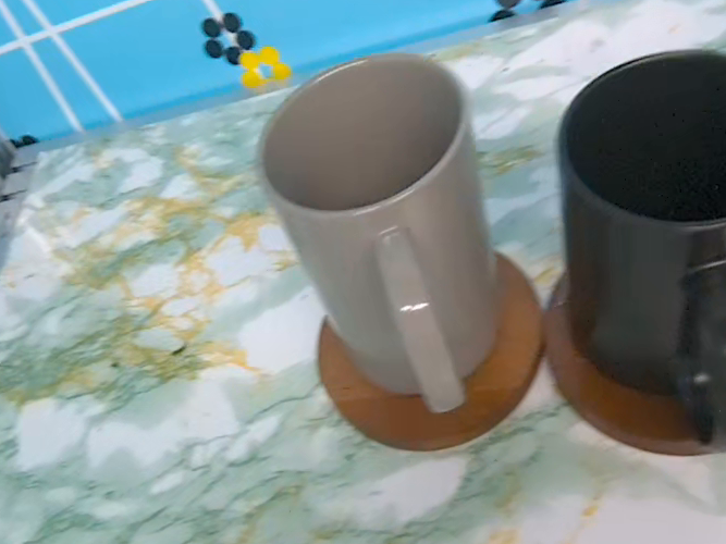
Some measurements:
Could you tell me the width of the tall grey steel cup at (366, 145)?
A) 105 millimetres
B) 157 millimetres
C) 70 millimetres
C

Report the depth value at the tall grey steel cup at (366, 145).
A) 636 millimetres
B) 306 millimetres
B

